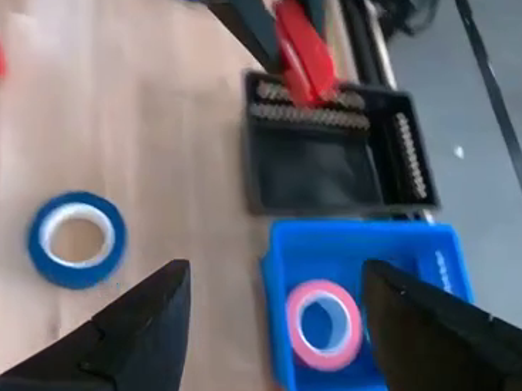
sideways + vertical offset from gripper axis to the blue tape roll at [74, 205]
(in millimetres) Left by 119 mm / down by 54 mm.
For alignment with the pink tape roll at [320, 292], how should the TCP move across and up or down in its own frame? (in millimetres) Right by 48 mm / down by 121 mm.
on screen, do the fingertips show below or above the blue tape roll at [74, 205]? Below.
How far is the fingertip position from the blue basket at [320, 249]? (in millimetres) 248 mm.
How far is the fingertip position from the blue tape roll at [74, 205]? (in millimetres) 228 mm.
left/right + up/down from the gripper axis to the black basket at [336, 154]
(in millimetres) Right by 77 mm / down by 51 mm.
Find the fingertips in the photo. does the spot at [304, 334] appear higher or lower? Lower.
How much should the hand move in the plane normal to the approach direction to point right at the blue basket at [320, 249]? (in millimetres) Right by 52 mm / down by 102 mm.
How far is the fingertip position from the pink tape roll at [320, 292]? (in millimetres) 231 mm.
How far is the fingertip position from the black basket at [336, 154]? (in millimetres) 320 mm.
